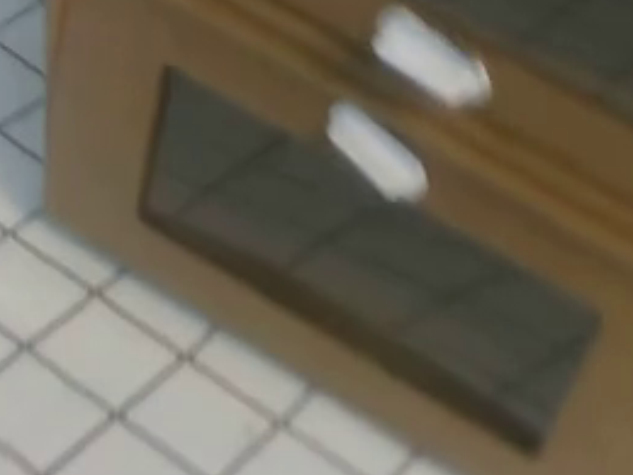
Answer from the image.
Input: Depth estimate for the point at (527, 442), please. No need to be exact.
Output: The point at (527, 442) sits about 0.52 m away.
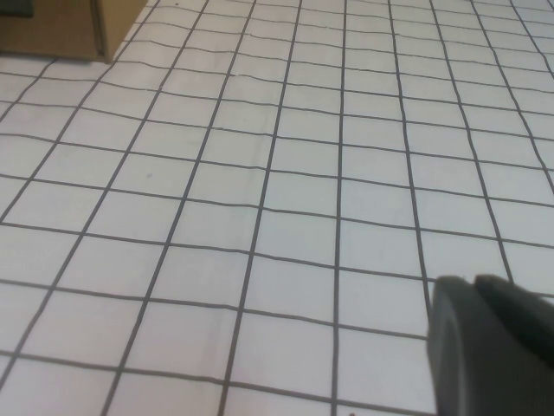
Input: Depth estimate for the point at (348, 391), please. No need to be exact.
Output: The point at (348, 391) sits about 0.23 m away.
